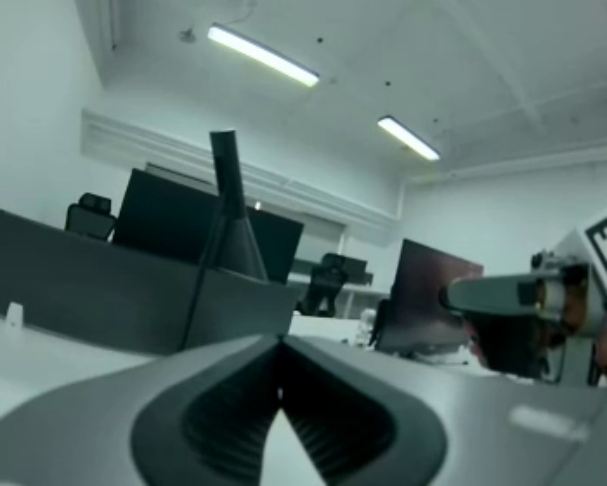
**Question:** How far back from the lens is the lamp located at [226, 209]? Give it in centimeters.
**Answer:** Looks like 44 cm.

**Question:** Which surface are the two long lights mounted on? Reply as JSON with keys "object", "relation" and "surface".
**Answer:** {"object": "two long lights", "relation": "on", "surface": "ceiling"}

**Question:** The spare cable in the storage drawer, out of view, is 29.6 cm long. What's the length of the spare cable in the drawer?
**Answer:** The spare cable is 29.6 cm long.

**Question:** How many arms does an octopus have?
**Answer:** An octopus has eight arms.

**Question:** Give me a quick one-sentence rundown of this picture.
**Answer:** It's a low, tilted wrist-camera view of an office or lab, with dark monitors, office chairs, a desk divider and some robotic hardware on the right, and part of the gripper along the bottom.

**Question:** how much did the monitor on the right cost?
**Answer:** Can't tell from the photo.

